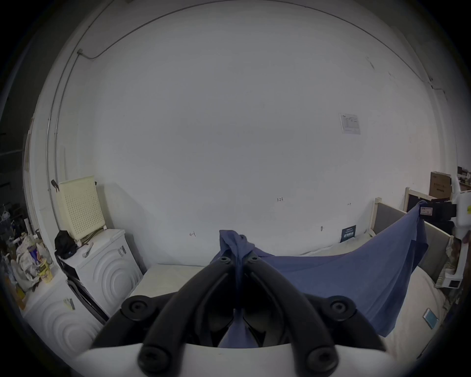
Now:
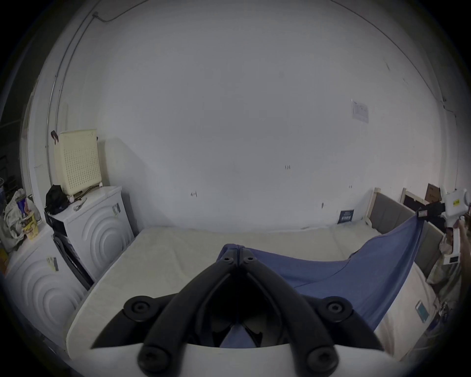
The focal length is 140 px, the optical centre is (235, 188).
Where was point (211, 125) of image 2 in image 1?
[198, 168]
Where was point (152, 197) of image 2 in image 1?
[155, 238]
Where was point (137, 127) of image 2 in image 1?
[131, 173]
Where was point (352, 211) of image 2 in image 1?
[354, 227]
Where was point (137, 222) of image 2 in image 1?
[143, 260]
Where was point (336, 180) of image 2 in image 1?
[332, 201]
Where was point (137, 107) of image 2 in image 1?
[128, 154]
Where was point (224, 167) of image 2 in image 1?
[216, 207]
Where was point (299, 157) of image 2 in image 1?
[289, 186]
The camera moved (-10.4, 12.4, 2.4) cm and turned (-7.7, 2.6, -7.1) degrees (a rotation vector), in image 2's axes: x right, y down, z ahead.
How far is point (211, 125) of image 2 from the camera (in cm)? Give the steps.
Same point in image 1: (198, 168)
Lens distortion: too large to triangulate
Depth ≈ 82.6 cm
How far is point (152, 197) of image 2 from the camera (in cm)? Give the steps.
Same point in image 1: (155, 238)
Lens distortion: too large to triangulate
Depth ≈ 99.6 cm
